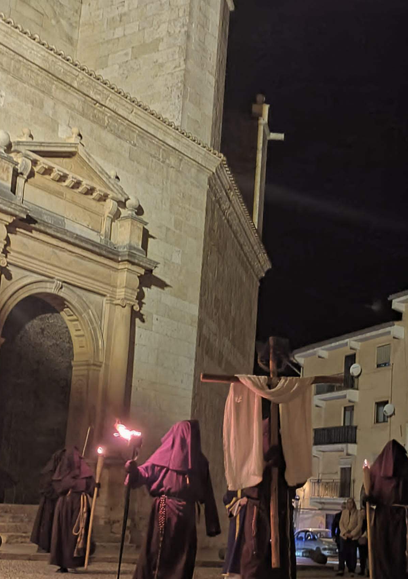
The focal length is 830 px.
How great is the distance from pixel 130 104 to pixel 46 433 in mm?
6133

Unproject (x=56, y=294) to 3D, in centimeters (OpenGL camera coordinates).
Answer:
(-241, -9, -1356)

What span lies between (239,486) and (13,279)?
7026 mm

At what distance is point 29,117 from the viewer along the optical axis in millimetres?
13367

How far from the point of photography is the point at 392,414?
1290 inches

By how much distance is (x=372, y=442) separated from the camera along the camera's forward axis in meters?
33.9

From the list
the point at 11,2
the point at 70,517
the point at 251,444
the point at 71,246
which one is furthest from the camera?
the point at 11,2

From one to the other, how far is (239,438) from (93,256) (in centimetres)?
758

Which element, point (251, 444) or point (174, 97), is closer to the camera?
point (251, 444)

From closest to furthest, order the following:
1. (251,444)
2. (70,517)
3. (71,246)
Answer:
(251,444), (70,517), (71,246)

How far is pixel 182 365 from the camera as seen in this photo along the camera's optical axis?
15.4m

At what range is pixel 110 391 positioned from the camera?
14.1 metres

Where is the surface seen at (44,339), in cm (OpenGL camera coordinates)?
(-294, -91, -1529)

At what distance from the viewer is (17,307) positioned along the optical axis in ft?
49.7

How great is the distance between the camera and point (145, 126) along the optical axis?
15.3 metres

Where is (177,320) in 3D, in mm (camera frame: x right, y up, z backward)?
(-486, -568, -15456)

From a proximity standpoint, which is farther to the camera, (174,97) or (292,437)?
(174,97)

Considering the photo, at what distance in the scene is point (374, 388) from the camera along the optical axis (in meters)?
34.5

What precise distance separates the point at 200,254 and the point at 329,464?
21687 mm

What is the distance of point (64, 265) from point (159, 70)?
5.69 meters

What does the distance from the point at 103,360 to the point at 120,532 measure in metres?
2.88

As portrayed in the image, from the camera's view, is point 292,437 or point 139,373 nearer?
point 292,437

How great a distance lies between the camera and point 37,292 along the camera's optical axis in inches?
524
